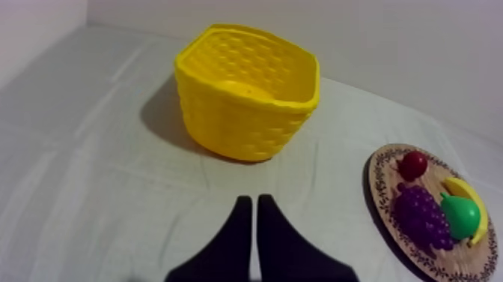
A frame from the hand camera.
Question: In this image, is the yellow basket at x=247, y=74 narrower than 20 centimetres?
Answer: yes

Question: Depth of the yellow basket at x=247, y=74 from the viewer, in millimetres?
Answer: 540

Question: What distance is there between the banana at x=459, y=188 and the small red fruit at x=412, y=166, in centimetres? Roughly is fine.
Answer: 13

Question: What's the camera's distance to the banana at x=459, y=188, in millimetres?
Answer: 458

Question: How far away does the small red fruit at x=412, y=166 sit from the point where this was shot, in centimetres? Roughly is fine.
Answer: 46

